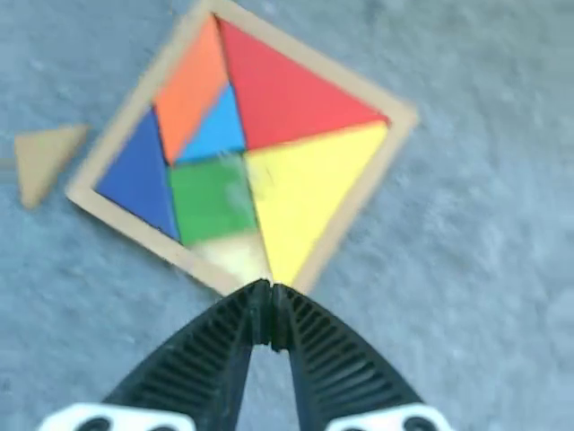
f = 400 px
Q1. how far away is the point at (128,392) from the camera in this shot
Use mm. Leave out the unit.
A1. 80

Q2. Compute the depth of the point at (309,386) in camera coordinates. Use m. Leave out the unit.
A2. 0.086

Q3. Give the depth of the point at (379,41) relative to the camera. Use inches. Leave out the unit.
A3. 7.8

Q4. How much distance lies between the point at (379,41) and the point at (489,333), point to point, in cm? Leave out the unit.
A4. 14.8

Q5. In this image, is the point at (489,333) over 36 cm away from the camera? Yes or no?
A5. No.

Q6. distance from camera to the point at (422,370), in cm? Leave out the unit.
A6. 18.9

